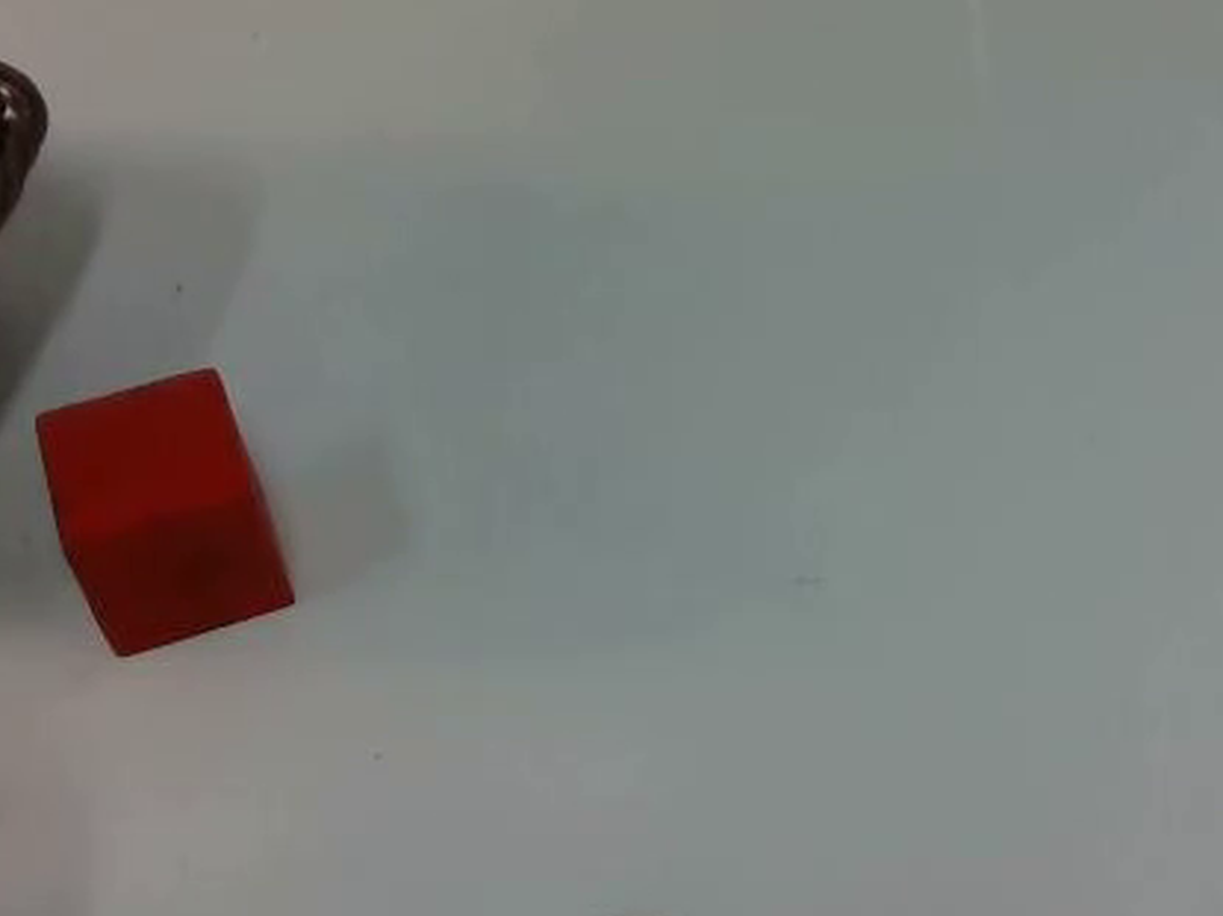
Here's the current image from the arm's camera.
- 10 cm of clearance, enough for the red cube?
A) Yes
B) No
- A)
